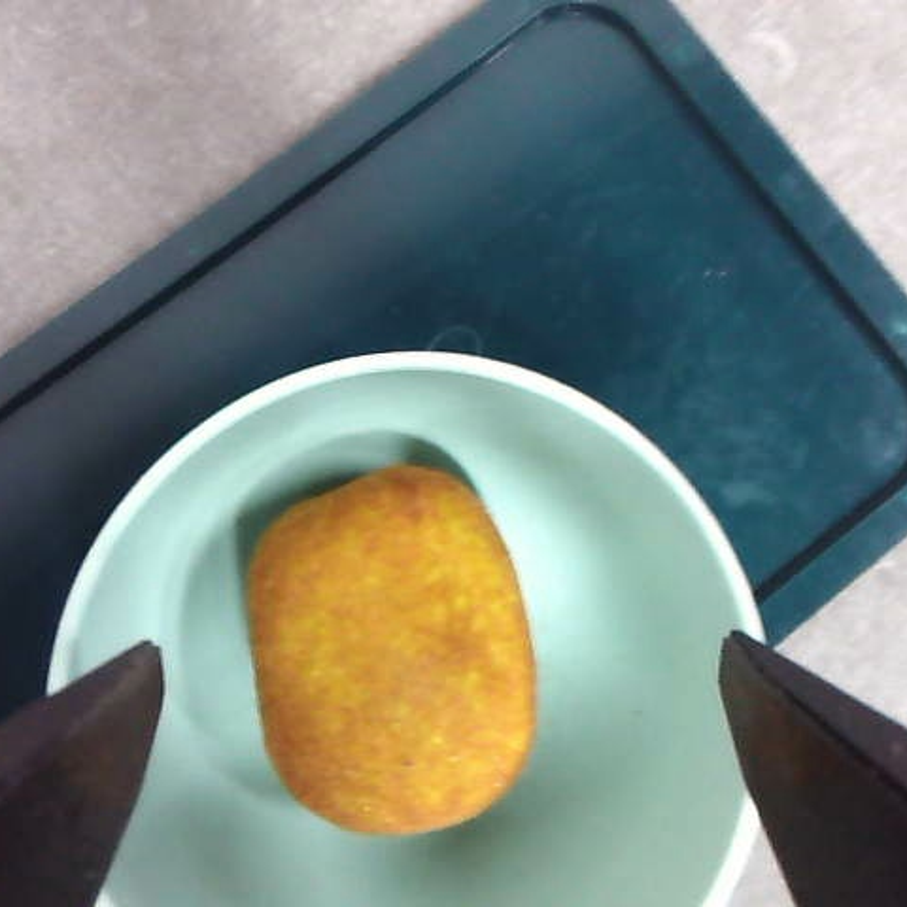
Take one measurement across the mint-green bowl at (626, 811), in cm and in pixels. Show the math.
Real span ≈ 12.2 cm
Opposite edges: (59, 629), (760, 629)
Span in the image = 760 − 59 = 701 px
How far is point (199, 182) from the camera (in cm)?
21.1
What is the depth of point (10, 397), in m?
0.200
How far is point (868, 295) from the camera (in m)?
0.209
